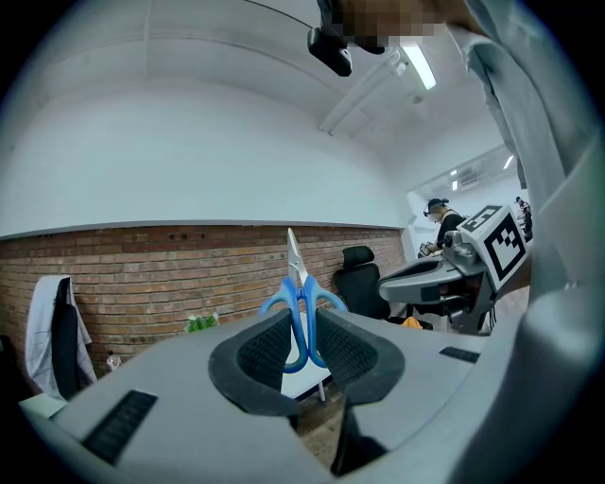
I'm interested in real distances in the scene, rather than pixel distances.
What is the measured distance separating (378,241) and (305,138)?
1.742 metres

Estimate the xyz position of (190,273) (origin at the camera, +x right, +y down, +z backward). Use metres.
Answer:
(-0.696, 0.206, -0.758)

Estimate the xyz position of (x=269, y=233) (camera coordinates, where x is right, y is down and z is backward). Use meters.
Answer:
(-0.247, -0.064, -1.111)

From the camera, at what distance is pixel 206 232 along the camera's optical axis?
0.866 metres

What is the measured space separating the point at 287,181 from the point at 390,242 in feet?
6.976

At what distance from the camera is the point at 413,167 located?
91.47 inches

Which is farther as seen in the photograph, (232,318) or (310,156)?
(310,156)

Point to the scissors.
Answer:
(301,303)

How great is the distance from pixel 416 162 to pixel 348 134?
1.575 meters

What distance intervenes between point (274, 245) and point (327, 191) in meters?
0.753

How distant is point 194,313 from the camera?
70.8 cm

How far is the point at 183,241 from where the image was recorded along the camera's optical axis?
2.542 feet

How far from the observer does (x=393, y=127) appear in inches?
78.62

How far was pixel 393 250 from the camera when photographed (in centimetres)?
229.8

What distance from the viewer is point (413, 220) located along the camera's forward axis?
2.576 meters

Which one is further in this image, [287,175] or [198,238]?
[287,175]

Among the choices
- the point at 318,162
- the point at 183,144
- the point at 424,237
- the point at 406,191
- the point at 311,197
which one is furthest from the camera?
the point at 424,237

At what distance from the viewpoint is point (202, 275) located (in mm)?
794
